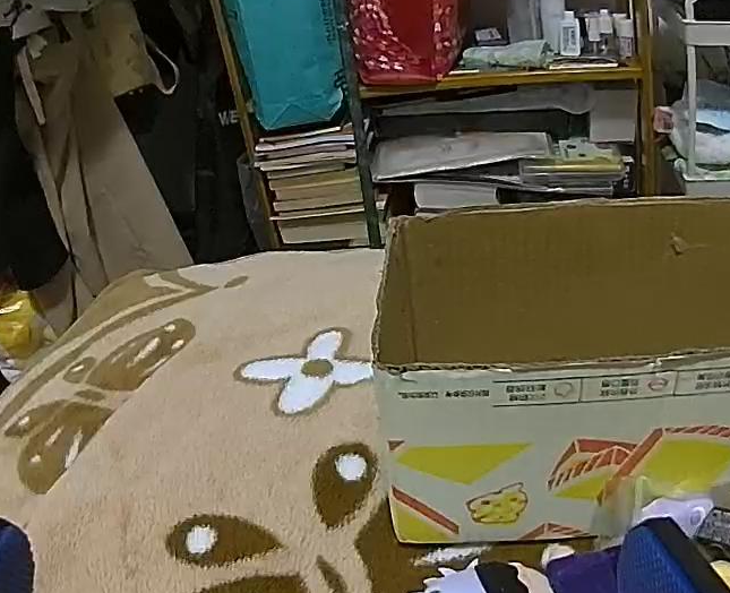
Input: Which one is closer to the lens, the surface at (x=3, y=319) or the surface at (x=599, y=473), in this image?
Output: The surface at (x=599, y=473) is closer to the camera.
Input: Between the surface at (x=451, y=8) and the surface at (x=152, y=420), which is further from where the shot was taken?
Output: The surface at (x=451, y=8) is the farther one.
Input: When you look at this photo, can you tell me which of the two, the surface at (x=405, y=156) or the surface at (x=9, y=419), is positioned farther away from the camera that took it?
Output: I think the surface at (x=405, y=156).
